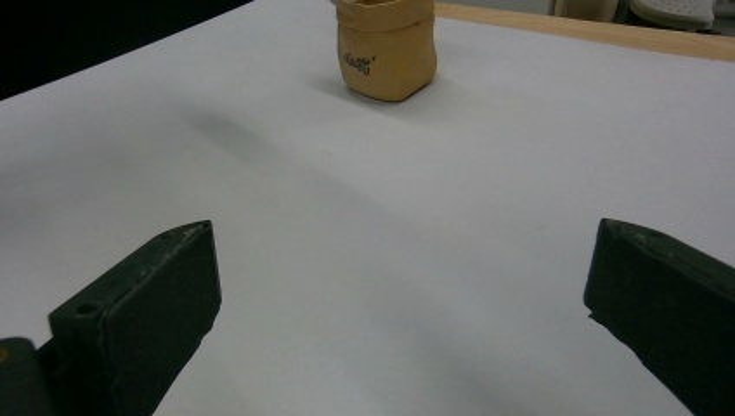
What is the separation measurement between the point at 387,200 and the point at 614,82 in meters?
0.202

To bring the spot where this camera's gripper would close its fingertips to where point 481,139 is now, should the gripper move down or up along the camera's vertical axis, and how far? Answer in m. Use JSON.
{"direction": "up", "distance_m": 0.053}

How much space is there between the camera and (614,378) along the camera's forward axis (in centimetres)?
13.9

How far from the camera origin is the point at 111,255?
0.235 m

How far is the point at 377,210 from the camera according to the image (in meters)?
0.225

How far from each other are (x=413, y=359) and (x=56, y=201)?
0.982ft

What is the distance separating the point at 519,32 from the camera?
1.231 ft

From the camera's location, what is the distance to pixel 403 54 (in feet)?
0.934

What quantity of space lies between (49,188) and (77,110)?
6.13 inches

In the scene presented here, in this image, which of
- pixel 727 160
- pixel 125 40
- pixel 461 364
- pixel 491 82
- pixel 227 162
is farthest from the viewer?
pixel 125 40

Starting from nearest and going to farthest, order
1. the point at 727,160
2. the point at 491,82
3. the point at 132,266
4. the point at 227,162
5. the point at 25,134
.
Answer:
the point at 132,266, the point at 727,160, the point at 227,162, the point at 491,82, the point at 25,134

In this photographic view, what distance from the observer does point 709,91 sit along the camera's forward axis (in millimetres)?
255

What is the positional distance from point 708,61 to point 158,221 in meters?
0.415

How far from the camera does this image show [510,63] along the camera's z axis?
0.331 m

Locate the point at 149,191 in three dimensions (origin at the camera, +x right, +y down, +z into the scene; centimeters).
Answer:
(-16.1, -1.2, 27.9)

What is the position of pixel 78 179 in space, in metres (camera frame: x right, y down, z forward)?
(-0.237, -0.023, 0.308)

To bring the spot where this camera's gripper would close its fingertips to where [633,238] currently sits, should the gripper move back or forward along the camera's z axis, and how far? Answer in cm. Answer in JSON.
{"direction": "back", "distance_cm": 3.6}

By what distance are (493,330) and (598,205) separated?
0.096 meters

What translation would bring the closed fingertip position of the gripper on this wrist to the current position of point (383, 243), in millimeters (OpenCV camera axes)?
(0, 13, 93)

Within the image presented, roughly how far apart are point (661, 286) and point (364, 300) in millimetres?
128

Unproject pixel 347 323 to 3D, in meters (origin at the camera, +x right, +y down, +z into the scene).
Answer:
(-0.009, 0.054, 0.175)

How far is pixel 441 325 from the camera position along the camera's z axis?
0.166 m

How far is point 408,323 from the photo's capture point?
0.170 metres

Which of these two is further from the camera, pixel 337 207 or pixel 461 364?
pixel 337 207

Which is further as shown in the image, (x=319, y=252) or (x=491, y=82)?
(x=491, y=82)

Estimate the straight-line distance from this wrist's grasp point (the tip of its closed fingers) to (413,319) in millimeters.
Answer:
74
